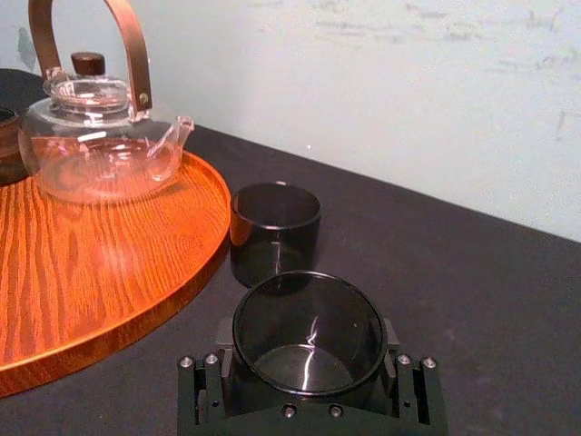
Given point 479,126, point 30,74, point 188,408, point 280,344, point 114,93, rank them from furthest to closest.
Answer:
point 30,74 → point 479,126 → point 114,93 → point 280,344 → point 188,408

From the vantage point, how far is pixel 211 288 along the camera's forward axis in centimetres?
26.4

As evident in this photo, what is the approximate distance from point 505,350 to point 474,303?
0.042 m

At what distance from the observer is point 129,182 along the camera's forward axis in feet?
1.055

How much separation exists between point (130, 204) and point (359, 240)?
0.723ft

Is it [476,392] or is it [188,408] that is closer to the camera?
[188,408]

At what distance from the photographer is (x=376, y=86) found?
1.332 feet

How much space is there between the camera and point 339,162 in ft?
1.545

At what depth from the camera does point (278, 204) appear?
0.954ft

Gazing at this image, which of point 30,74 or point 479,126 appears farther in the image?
point 30,74

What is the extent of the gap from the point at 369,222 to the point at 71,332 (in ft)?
0.868

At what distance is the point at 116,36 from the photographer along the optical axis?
1.880ft

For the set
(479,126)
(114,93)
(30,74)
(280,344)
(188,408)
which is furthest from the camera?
(30,74)

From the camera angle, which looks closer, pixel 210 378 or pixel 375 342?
pixel 210 378

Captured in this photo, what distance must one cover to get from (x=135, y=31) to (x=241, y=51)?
0.696ft

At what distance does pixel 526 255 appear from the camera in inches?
13.11

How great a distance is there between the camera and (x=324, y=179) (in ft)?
1.420

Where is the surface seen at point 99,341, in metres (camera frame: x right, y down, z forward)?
(-0.109, 0.066, 0.200)

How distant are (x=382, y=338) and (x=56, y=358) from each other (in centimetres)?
17.0

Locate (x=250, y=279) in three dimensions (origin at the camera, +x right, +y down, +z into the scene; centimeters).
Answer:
(-3.1, 4.1, 26.2)

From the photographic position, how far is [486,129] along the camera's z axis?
370 millimetres

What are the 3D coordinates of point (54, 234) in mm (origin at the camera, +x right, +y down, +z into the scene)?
(-197, 9, 294)

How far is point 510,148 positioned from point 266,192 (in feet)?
0.868
